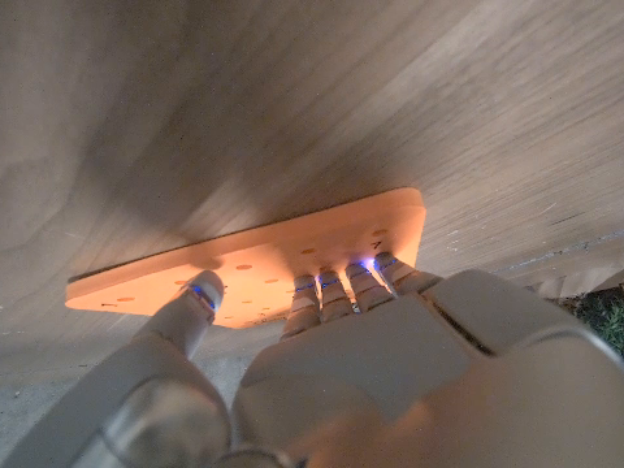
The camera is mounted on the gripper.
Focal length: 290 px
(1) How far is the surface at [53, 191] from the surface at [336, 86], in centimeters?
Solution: 6.9
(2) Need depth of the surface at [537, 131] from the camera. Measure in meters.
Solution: 0.072
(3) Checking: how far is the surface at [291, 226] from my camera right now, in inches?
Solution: 3.6
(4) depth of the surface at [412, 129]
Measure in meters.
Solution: 0.067
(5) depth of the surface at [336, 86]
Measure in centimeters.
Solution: 5.6
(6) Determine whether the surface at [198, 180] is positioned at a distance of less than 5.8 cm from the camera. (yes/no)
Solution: No.
